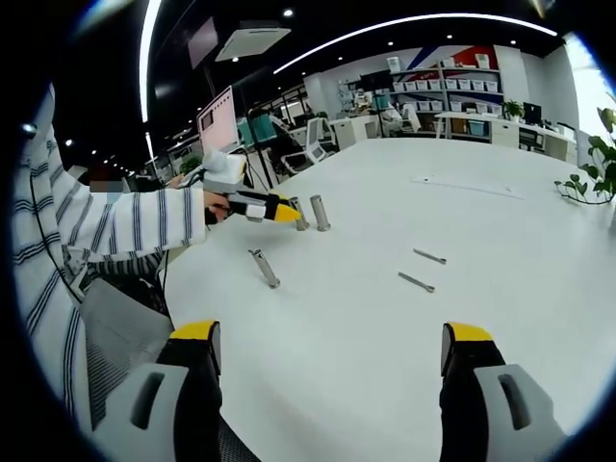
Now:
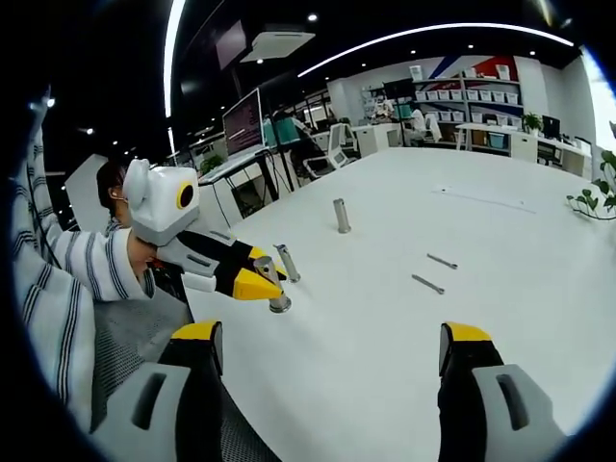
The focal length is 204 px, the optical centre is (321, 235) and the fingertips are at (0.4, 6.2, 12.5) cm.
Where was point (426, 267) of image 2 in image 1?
[413, 263]
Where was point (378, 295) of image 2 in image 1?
[363, 297]
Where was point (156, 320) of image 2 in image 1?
[142, 333]
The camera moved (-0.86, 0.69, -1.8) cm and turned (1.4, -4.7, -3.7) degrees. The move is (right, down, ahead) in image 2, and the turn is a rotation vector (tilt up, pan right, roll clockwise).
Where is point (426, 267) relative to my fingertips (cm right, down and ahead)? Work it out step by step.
Same point in image 1: (413, 263)
Lens distortion: small
With the camera's turn undone = (413, 263) rotated by (-1.4, 4.7, 3.7) degrees = (432, 276)
Disparity in y = 276 − 267 = 9 px, too small to triangulate
Depth by eye ≈ 25.8 cm
Right of the camera ≈ 14.9 cm
Down from the camera ≈ 4.6 cm
From the fingertips = (right, down, depth) − fingertips = (14.9, 4.6, 25.8) − (0.4, 6.2, 12.5) = (14.5, -1.6, 13.3) cm
Is that point where the fingertips would close? no
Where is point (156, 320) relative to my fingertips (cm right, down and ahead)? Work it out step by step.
Same point in image 1: (142, 333)
Lens distortion: too large to triangulate
Depth by eye ≈ 20.8 cm
Right of the camera ≈ -24.5 cm
Down from the camera ≈ 12.6 cm
From the fingertips = (right, down, depth) − fingertips = (-24.5, 12.6, 20.8) − (0.4, 6.2, 12.5) = (-24.9, 6.4, 8.3) cm
Is that point where the fingertips would close? no
